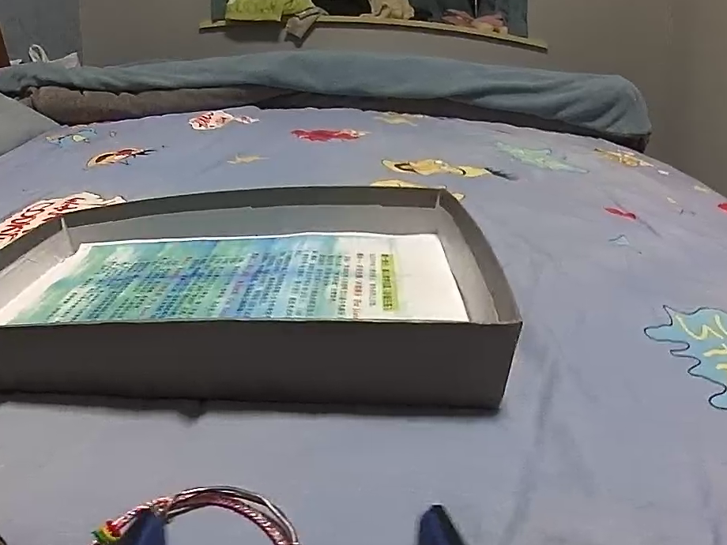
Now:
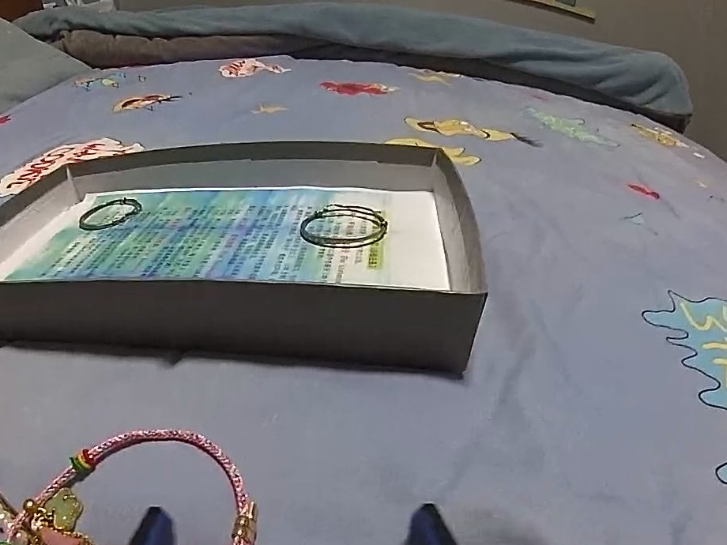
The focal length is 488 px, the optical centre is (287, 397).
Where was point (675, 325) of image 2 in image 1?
[675, 338]
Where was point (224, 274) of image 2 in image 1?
[238, 317]
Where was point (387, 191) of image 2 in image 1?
[391, 235]
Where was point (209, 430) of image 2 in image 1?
[255, 482]
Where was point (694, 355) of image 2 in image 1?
[698, 363]
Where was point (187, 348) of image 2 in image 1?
[209, 398]
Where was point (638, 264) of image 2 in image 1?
[631, 284]
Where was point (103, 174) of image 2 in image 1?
[99, 223]
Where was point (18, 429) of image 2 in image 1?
[35, 492]
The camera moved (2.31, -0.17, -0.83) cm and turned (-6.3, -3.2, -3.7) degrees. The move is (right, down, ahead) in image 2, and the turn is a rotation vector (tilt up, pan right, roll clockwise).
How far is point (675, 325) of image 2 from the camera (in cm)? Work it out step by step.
Same point in image 1: (675, 338)
Lens distortion: too large to triangulate
Depth by eye ≈ 19.7 cm
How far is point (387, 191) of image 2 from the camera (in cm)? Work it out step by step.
Same point in image 1: (391, 235)
Lens distortion: too large to triangulate
Depth by eye ≈ 30.9 cm
